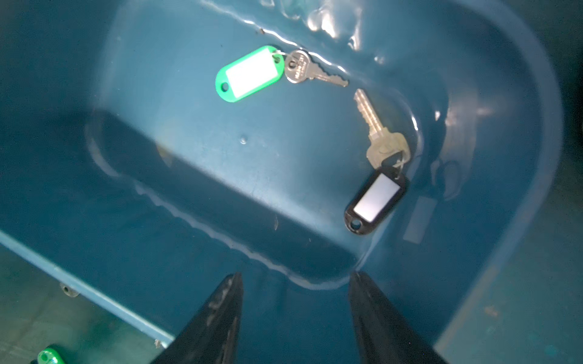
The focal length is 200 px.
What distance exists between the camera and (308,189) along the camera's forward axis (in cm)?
14.1

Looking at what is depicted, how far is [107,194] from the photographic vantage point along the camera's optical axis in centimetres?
13.8

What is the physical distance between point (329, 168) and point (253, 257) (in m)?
0.080

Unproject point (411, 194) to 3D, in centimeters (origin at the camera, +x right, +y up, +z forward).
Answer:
(7.6, -1.1, 12.8)

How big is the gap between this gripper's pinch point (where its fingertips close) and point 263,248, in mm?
59

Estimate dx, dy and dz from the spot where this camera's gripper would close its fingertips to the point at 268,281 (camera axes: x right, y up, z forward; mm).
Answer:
(-20, -15, 43)

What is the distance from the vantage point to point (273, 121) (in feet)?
0.456

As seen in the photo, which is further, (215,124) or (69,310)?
(69,310)

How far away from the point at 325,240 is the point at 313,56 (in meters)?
0.114

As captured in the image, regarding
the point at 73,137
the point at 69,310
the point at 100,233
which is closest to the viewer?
the point at 100,233

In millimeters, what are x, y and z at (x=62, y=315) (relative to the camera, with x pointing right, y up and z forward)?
(-198, -113, 177)

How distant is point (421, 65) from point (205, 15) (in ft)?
0.448

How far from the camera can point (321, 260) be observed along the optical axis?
14.4cm

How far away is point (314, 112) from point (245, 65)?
0.175 ft

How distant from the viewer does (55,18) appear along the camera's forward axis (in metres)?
0.112

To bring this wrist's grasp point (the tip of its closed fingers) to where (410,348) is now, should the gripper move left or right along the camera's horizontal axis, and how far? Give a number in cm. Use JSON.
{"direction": "right", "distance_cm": 2.9}

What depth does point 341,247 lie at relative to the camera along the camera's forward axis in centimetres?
14.2

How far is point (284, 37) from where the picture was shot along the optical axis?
5.18 inches

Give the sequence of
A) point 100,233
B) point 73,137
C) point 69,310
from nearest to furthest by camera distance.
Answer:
1. point 100,233
2. point 73,137
3. point 69,310

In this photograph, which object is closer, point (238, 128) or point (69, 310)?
point (238, 128)

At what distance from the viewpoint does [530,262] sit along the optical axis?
13.3 cm

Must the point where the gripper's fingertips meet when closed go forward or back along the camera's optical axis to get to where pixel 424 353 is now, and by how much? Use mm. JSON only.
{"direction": "back", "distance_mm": 39}

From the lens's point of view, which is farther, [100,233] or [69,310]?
[69,310]

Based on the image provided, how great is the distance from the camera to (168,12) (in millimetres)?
138

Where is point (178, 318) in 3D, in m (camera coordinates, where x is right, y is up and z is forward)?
(-0.054, -0.064, 0.099)

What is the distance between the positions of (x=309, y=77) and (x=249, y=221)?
3.96 inches

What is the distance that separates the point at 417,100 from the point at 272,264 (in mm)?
137
